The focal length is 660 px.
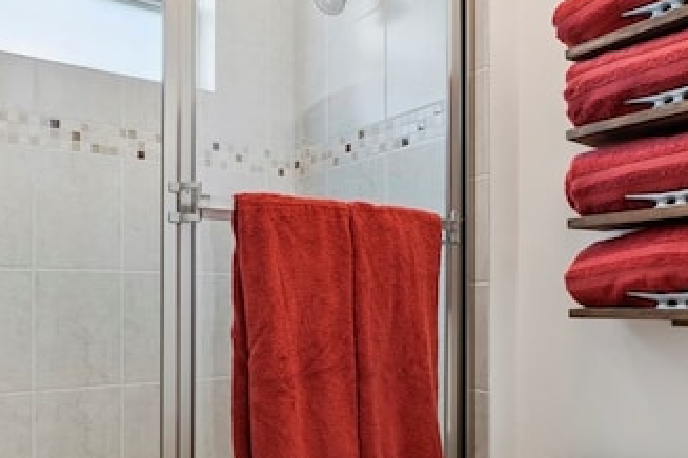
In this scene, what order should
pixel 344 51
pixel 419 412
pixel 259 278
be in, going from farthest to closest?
pixel 344 51 → pixel 419 412 → pixel 259 278

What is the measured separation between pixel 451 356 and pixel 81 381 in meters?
0.92

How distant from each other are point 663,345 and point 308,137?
0.83 meters

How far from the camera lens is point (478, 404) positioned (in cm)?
154

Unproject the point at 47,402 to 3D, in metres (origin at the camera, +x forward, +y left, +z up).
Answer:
(1.53, 0.75, -0.44)

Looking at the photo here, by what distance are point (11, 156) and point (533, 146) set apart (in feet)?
3.98

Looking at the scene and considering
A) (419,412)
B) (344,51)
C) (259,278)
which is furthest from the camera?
(344,51)

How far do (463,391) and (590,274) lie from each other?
445mm

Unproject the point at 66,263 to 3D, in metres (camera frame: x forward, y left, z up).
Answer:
(1.58, 0.71, -0.09)

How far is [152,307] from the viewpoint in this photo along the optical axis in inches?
66.9

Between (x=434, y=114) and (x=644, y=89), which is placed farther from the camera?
(x=434, y=114)

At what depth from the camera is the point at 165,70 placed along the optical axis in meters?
1.12

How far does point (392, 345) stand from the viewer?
132 cm

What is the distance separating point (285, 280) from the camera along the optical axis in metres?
1.16

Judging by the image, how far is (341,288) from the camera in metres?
1.22

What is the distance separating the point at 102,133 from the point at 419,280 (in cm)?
91

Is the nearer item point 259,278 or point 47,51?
point 259,278

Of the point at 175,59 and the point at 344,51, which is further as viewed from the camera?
the point at 344,51

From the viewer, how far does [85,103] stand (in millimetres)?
1647

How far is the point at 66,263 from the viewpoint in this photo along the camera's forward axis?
5.19 ft

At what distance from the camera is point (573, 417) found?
1432 mm

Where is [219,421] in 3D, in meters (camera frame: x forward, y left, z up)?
(1.13, 0.22, -0.34)

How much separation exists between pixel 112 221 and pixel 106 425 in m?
0.54
